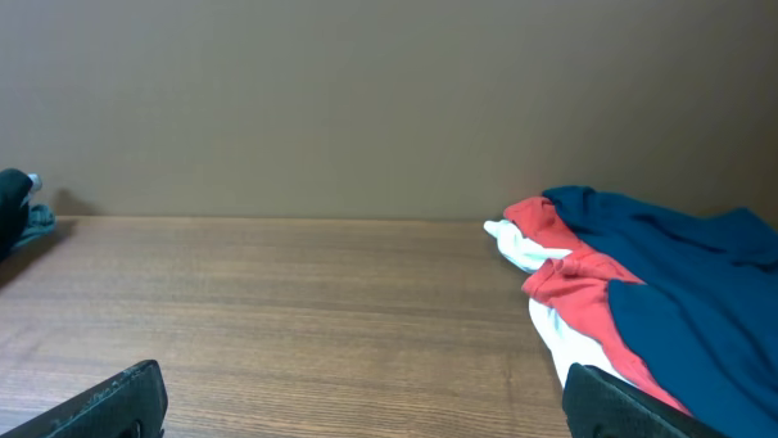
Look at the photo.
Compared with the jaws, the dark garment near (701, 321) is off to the right.
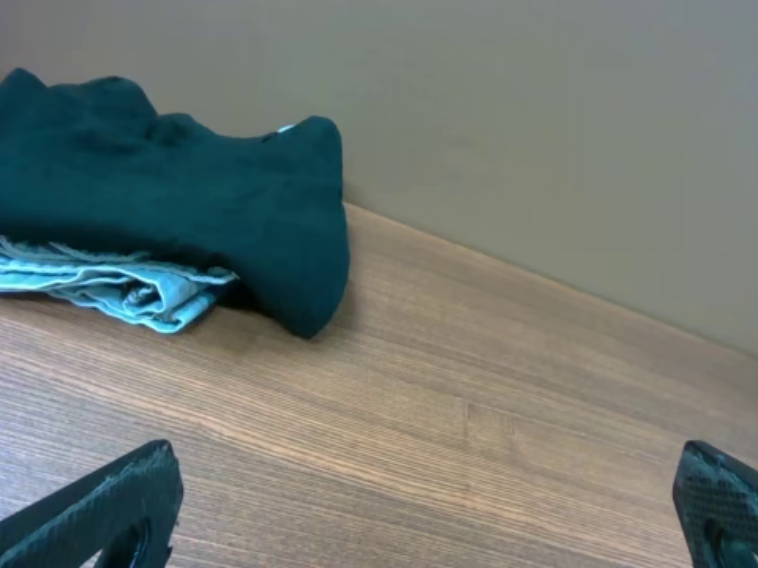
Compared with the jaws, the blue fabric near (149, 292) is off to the left.
